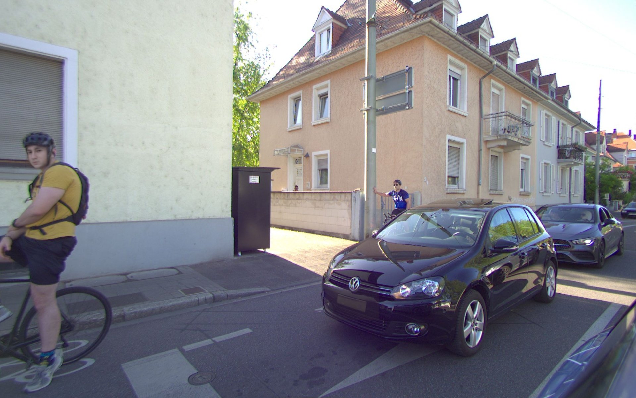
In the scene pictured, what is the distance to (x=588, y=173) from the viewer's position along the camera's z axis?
1130 inches

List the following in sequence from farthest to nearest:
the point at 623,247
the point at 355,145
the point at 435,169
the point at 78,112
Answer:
1. the point at 355,145
2. the point at 435,169
3. the point at 623,247
4. the point at 78,112

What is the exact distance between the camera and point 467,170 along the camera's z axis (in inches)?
564

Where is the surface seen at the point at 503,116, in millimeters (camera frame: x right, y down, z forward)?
(9790, -3907, 16956)

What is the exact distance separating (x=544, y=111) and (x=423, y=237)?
21.8 metres

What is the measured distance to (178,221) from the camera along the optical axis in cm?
646

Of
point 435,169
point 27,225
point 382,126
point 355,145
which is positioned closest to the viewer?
point 27,225

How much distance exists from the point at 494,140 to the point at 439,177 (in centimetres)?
491

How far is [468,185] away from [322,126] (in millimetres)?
7255

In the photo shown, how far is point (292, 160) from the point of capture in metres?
18.6

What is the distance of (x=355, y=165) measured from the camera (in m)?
14.7

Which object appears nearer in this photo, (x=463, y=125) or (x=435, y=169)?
(x=435, y=169)

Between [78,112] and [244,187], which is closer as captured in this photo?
[78,112]

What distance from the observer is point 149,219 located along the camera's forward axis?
6133mm

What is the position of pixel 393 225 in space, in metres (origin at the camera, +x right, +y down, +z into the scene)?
(1.17, 0.43, 4.82)

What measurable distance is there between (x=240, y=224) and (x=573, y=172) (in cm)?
2861

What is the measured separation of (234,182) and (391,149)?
25.2ft

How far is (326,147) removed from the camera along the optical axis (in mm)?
16155

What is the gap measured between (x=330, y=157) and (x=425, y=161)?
5020 millimetres

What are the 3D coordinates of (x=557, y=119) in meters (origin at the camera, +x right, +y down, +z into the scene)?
(16.77, -5.02, 22.59)

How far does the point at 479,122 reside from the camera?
589 inches

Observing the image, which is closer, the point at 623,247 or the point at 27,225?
the point at 27,225

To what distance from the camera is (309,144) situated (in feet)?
56.1
